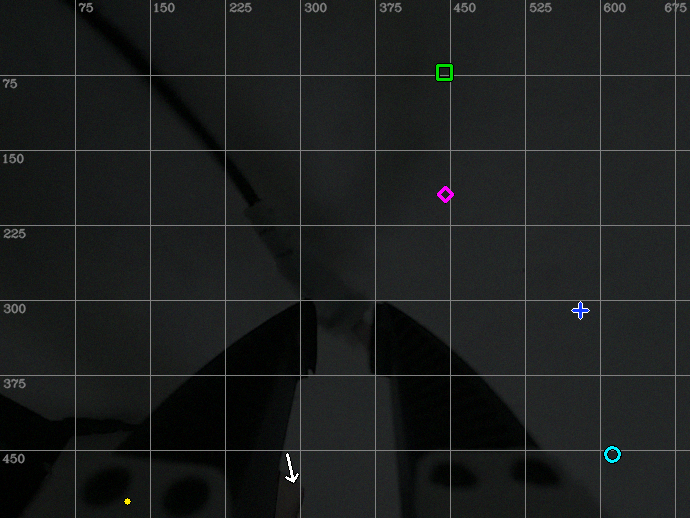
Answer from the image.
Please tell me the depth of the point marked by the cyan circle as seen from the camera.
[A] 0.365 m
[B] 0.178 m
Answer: B
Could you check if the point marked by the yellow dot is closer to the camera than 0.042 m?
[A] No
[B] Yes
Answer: A
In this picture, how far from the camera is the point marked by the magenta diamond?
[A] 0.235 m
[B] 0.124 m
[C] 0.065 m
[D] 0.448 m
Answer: B
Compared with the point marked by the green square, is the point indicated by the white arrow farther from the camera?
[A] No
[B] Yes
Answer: B
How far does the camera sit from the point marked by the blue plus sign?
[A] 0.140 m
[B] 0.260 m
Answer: A
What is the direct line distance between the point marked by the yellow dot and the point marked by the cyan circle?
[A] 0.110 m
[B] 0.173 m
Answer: B
